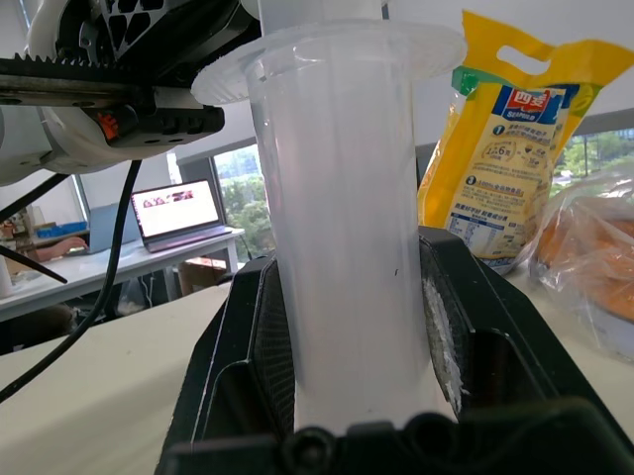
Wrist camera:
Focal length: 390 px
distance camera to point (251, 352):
6 centimeters.
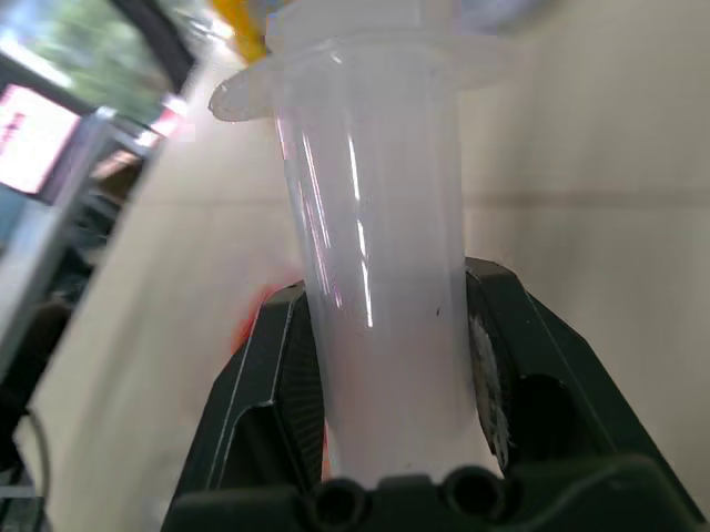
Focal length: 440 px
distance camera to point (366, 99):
7 centimeters.
